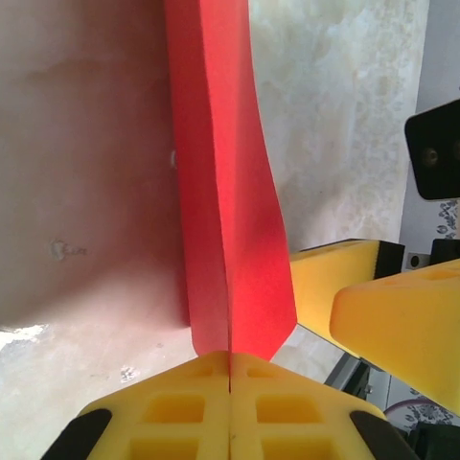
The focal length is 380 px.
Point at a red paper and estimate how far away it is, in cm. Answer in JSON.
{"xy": [237, 258], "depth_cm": 11.7}
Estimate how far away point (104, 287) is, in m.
0.12
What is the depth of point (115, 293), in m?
0.12
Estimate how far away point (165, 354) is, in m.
0.15
